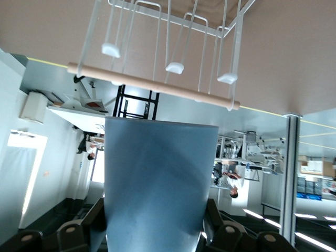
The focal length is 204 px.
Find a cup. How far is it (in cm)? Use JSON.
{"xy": [158, 181], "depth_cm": 10.8}
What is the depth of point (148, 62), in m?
0.57
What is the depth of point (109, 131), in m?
0.11
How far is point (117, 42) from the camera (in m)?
0.50
